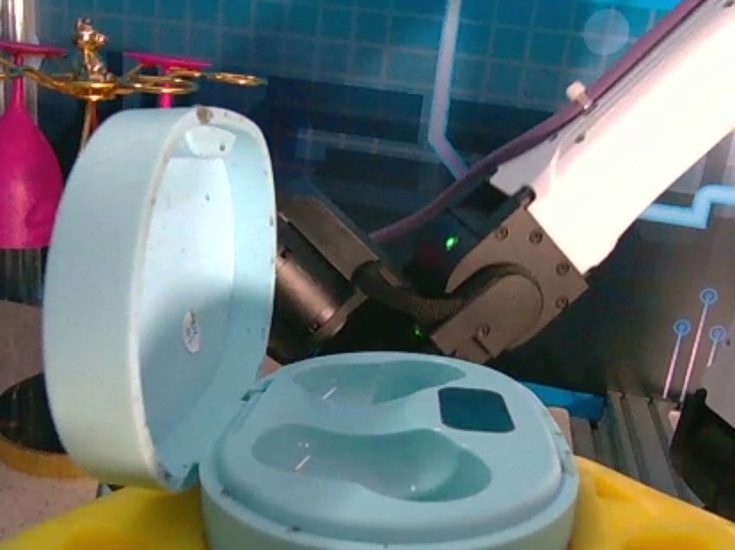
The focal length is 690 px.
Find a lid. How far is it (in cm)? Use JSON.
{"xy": [125, 290], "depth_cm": 6.1}
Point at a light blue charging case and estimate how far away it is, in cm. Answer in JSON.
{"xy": [311, 471], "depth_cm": 7.2}
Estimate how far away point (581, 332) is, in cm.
75.7
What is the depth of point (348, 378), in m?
0.091
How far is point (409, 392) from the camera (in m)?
0.088
